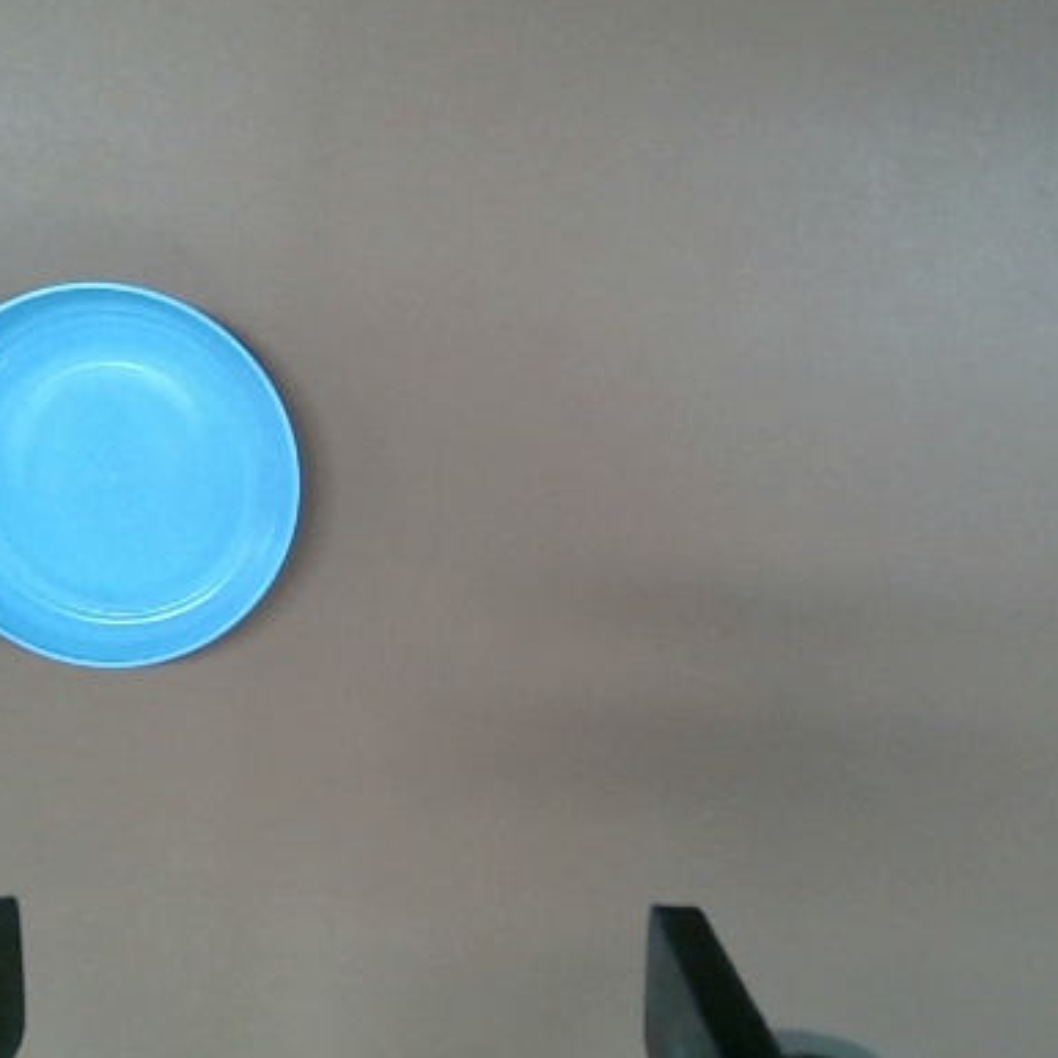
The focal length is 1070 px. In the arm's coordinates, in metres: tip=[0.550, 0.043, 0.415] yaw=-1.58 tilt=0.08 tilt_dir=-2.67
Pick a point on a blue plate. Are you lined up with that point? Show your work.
Blue plate: pixel (105, 479)
Going straight down, the gripper lands at: (355, 503)
Error right in the image ≈ -0.129 m
Error up in the image ≈ 0.016 m
Image right, in the arm's axes = (cos(yaw), sin(yaw)) = (cos(-1.58), sin(-1.58)) = (-0.009, -1.000)
Image up, in the arm's axes = (-sin(yaw), cos(yaw)) = (1.000, -0.009)
Move = error right · image right + error up · image up = -0.129 · (-0.009, -1.000) + 0.016 · (1.000, -0.009) = (0.017, 0.129) m
Target = tip + move = (0.550, 0.043) + (0.017, 0.129) = (0.567, 0.172) m
Length of the move = √(0.017² + 0.129²) = 0.130 m
Lined up (within 0.02 m)? 0.130 ≥ 0.02, so no
